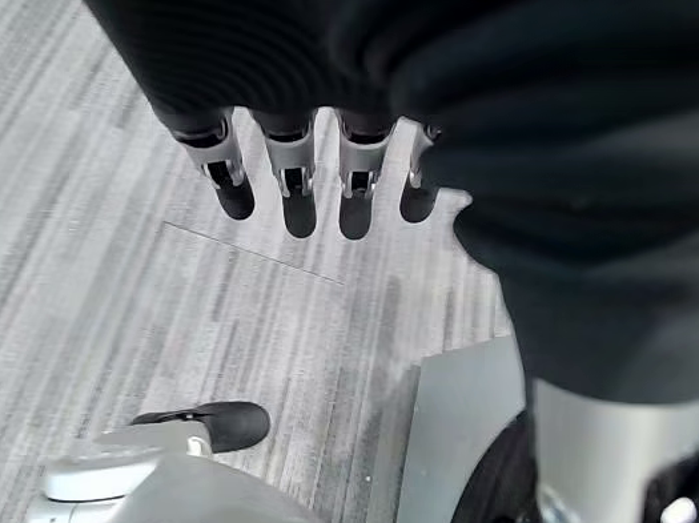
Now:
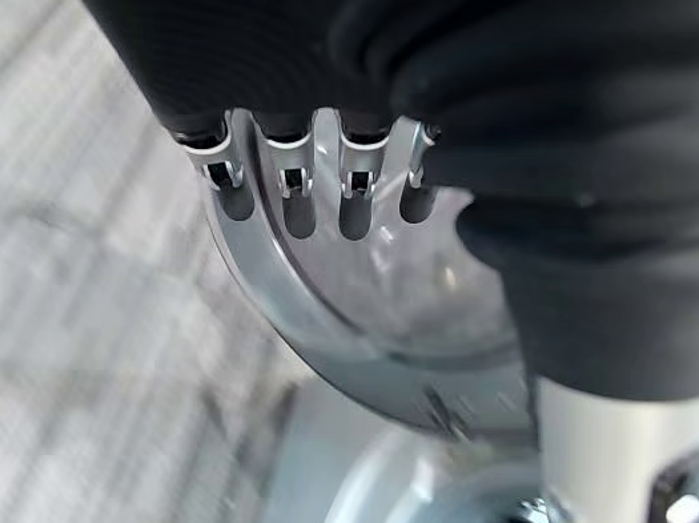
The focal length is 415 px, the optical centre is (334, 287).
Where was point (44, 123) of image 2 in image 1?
hidden
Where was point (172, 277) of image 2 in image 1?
[295, 270]
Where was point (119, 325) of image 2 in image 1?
[255, 316]
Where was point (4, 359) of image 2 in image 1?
[170, 351]
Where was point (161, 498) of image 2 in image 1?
[306, 470]
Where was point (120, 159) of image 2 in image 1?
hidden
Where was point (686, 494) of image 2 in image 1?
on the gripper
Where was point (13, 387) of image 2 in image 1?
[180, 375]
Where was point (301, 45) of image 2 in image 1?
on the gripper
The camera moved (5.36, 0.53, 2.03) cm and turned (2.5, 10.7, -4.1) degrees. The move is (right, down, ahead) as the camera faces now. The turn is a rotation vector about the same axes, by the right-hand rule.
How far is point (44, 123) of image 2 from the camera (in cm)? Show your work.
In image 1: hidden, so can't triangulate
Depth ≈ 54.9 cm
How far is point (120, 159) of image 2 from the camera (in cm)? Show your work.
In image 1: hidden, so can't triangulate
Depth ≈ 58.9 cm
